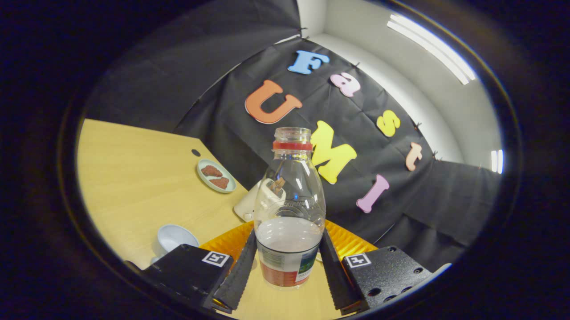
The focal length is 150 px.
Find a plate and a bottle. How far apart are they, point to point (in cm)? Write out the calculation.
Plate: at (205, 162), depth ≈ 60.4 cm
Bottle: at (290, 211), depth ≈ 9.4 cm
Offset across the image ≈ 39.8 cm
Depth offset = 60.4 − 9.4 = 51.0 cm
Distance = √(offset across the image² + depth offset²) = √(39.8² + 51.0²) = 64.7 cm
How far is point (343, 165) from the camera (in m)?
0.882
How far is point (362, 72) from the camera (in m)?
0.901
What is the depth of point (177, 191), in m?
0.358
